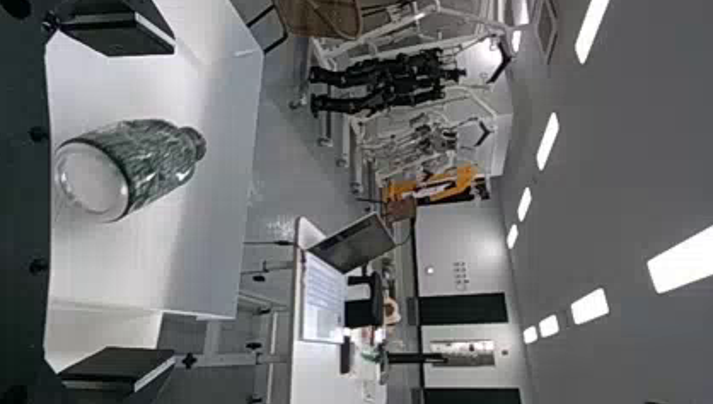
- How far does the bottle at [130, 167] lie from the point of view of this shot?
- 28 centimetres
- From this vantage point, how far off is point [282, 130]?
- 280 centimetres
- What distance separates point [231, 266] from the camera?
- 38 centimetres
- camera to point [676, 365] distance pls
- 270 centimetres
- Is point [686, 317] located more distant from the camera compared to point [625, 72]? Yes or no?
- no
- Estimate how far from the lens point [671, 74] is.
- 257 centimetres
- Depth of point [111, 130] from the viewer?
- 30 centimetres
